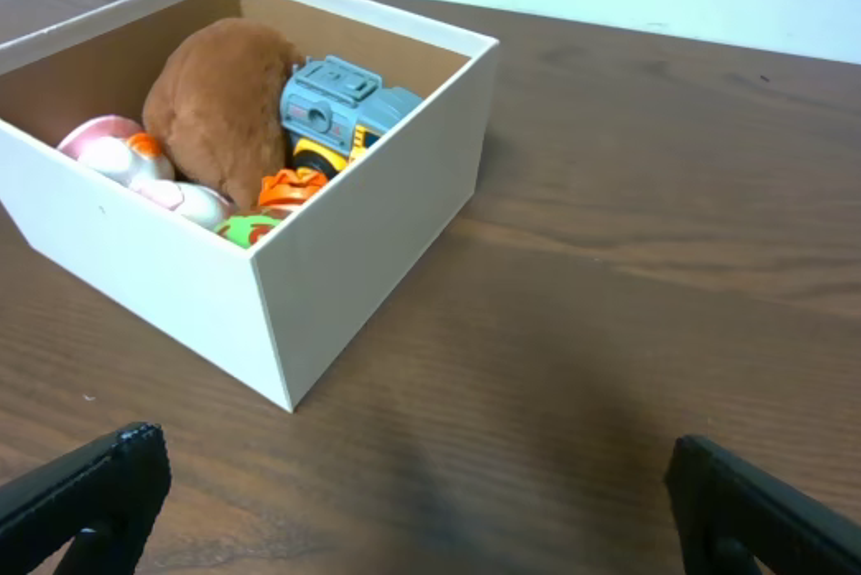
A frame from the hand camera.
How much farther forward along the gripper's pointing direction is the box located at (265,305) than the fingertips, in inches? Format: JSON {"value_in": 4}
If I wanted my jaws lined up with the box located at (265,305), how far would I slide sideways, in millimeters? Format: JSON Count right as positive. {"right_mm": -51}
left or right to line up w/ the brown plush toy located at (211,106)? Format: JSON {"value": "left"}
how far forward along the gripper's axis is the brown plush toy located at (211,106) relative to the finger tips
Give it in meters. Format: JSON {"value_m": 0.21}
